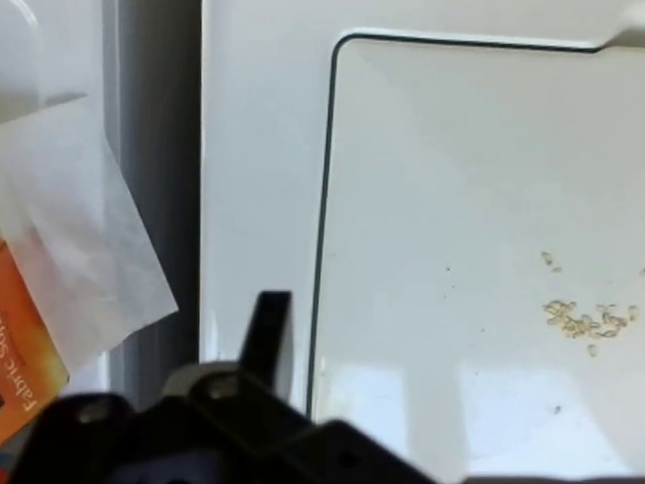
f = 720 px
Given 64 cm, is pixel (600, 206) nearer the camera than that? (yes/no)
yes
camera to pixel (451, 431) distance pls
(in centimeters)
56.5 cm
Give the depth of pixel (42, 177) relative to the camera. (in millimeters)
478 mm
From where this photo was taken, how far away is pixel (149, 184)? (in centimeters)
54.3 cm
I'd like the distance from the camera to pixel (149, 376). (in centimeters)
61.3 cm
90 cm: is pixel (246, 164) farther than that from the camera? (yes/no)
no
